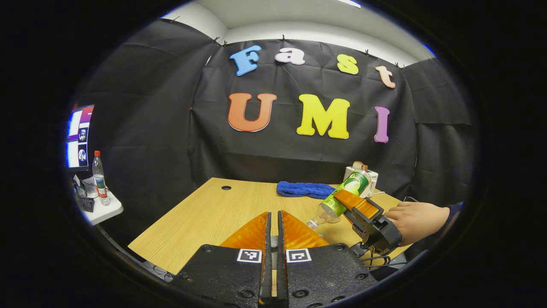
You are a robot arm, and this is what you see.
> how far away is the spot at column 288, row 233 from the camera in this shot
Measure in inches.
3.8 in
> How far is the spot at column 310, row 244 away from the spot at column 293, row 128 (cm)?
75.3 cm
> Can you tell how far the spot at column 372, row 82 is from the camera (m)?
0.678 m
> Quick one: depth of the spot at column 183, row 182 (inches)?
28.8 in
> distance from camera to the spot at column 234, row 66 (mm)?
783 mm
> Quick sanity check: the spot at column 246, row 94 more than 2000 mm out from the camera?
nope
